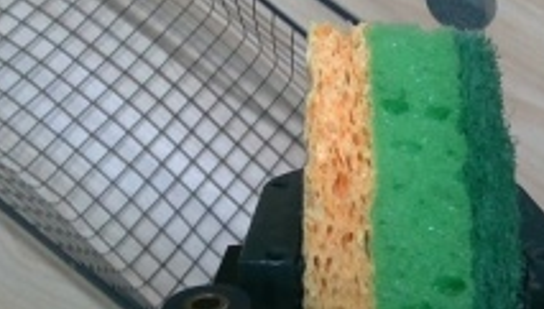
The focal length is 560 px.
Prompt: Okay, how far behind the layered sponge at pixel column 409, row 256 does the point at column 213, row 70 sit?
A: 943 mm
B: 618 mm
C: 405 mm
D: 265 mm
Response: D

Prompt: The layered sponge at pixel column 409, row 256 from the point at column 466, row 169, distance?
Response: 14 mm.

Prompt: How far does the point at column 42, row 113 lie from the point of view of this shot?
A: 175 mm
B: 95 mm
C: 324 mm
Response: C

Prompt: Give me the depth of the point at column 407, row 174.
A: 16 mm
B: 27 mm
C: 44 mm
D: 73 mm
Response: D

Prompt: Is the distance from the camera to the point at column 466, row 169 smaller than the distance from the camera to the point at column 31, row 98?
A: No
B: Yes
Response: B

